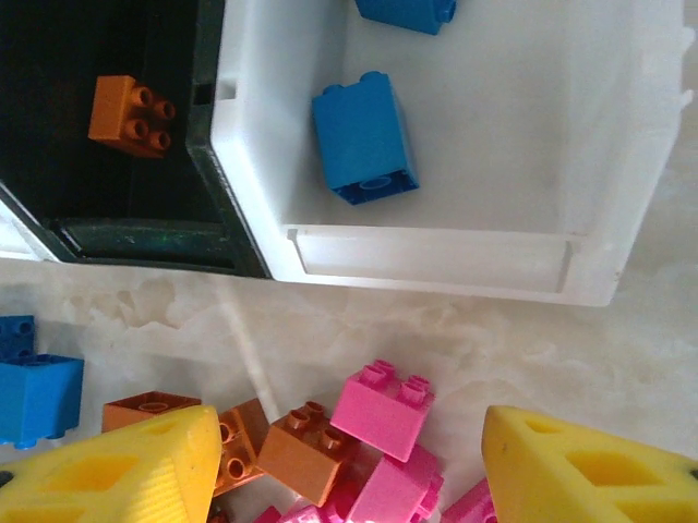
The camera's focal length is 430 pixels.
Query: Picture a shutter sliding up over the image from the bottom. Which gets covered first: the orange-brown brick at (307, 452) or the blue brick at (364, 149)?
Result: The orange-brown brick
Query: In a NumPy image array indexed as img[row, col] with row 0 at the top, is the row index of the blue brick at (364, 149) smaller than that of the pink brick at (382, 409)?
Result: Yes
